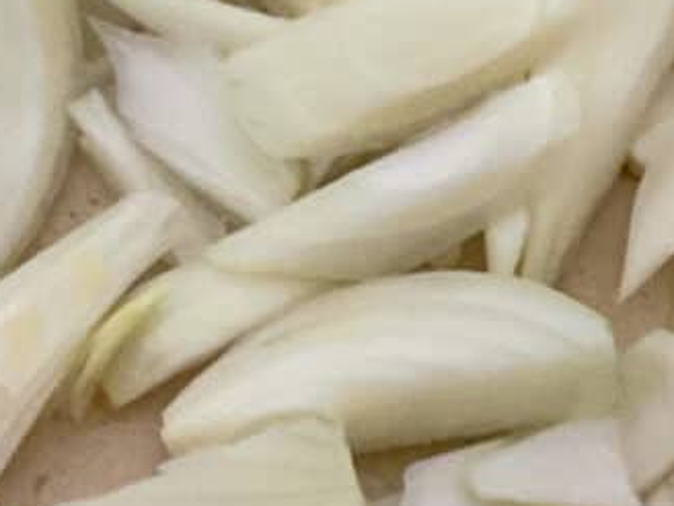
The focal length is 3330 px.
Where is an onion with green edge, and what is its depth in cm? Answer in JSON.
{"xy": [407, 365], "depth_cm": 45.8}
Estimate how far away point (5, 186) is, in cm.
48.1
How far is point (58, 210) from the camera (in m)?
0.495
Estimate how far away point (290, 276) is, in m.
0.473
